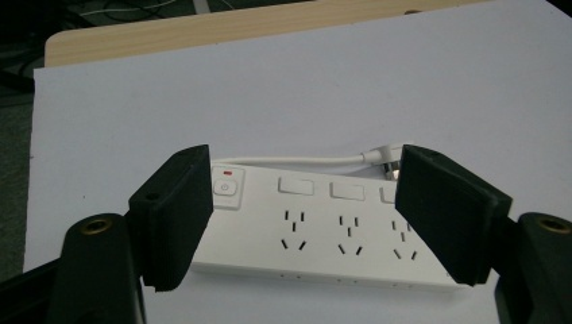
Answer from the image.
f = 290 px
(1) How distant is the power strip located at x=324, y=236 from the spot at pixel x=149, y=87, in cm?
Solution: 24.8
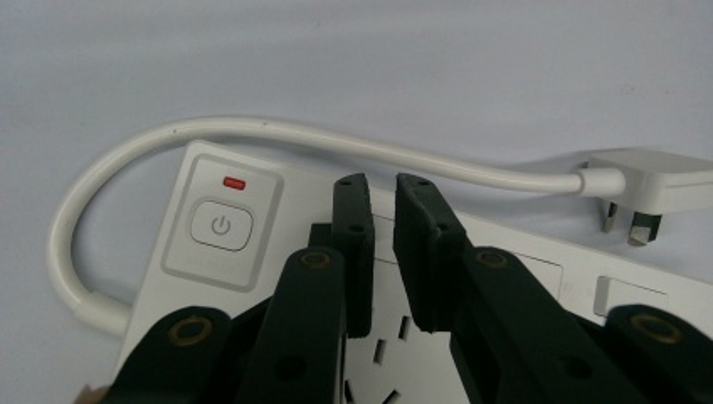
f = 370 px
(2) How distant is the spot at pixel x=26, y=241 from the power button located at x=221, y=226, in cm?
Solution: 7.7
